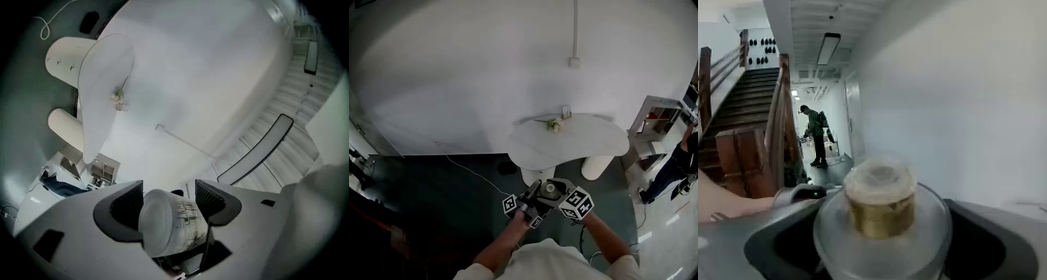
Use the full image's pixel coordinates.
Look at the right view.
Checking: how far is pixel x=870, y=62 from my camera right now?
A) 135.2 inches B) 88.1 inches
B)
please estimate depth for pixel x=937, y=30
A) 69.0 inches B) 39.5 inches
B)
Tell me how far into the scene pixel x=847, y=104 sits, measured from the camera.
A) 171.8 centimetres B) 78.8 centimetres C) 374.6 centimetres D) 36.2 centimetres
C)
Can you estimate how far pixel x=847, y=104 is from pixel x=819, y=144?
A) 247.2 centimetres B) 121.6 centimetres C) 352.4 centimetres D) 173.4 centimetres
B)
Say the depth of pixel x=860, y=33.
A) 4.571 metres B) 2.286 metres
B)
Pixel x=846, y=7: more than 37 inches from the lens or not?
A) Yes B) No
A)
